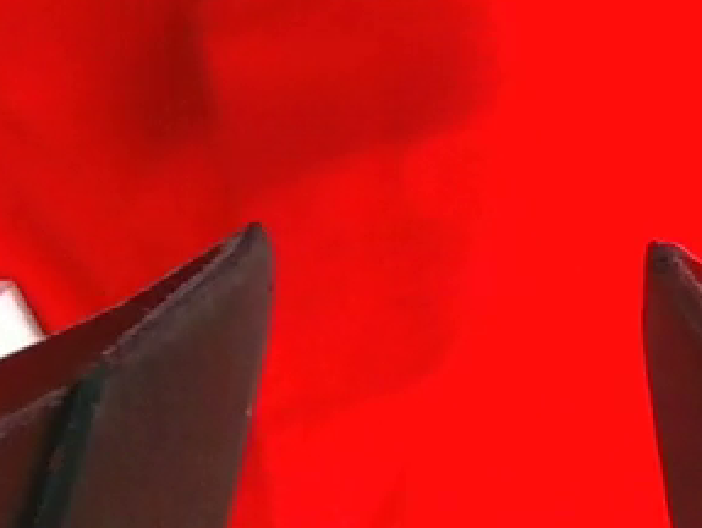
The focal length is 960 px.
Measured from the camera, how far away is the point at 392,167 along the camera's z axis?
8.87 inches

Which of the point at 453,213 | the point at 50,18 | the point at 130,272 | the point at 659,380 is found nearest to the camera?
the point at 659,380

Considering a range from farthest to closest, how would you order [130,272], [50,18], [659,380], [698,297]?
1. [130,272]
2. [50,18]
3. [659,380]
4. [698,297]

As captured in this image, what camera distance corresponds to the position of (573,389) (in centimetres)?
27.9

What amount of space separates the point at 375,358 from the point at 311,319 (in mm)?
22

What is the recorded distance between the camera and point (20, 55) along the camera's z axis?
0.19 m

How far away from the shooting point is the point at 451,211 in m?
0.24

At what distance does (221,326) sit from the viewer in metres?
0.13

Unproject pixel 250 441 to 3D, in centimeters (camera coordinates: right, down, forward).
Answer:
(-2.3, 4.2, 24.2)

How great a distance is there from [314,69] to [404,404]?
0.10m

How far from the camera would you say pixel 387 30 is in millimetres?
209

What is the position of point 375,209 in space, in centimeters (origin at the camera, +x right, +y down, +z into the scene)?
(0.6, -1.3, 22.9)

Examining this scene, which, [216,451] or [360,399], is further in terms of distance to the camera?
[360,399]

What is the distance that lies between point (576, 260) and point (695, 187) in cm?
4.3

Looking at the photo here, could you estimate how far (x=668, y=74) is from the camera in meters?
0.24

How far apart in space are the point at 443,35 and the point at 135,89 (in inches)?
2.68

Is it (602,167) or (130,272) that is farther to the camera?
(602,167)

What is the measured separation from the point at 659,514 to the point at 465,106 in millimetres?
168

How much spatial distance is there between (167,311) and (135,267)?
0.10m

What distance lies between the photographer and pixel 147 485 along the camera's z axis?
0.345 feet

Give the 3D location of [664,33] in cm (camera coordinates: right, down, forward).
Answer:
(8.2, -6.0, 23.9)

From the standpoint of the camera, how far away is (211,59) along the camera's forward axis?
20.0cm

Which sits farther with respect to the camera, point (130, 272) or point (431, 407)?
point (431, 407)
